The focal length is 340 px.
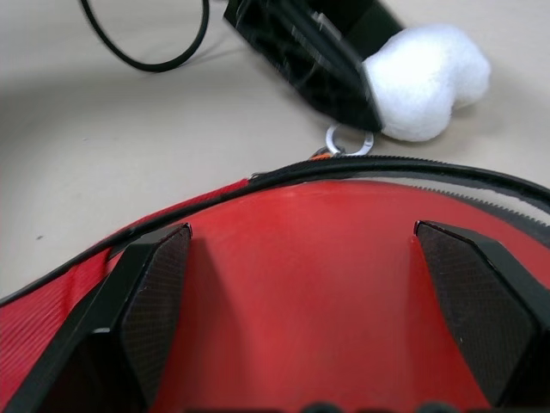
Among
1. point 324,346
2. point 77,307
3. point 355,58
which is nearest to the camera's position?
point 77,307

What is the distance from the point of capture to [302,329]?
0.297 ft

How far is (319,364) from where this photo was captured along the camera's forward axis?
85 millimetres

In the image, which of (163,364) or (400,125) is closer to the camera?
(163,364)

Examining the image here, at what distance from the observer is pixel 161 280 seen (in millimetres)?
78

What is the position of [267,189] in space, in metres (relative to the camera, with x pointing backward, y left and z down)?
(-0.124, 0.001, -0.006)

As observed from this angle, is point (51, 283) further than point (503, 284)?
Yes

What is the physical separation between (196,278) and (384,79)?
0.110 metres

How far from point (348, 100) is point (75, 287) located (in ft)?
0.400

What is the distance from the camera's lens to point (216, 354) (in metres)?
0.087

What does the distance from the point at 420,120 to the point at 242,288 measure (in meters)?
0.106

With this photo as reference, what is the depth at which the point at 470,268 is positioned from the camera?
76 mm

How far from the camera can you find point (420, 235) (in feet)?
0.337

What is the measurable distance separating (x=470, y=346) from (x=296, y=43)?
12.2 cm

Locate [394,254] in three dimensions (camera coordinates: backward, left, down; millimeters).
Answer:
(-105, -38, 15)

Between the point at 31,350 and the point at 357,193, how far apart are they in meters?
0.105

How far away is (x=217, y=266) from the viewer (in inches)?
4.06

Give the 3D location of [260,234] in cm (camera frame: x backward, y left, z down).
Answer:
(-10.9, 0.3, 0.9)

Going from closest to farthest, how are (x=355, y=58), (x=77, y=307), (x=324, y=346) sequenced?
(x=77, y=307) → (x=324, y=346) → (x=355, y=58)

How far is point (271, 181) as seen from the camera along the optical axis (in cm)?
12.6

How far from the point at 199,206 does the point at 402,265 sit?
0.071 m

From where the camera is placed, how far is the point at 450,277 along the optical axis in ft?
0.277

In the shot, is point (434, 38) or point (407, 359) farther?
point (434, 38)
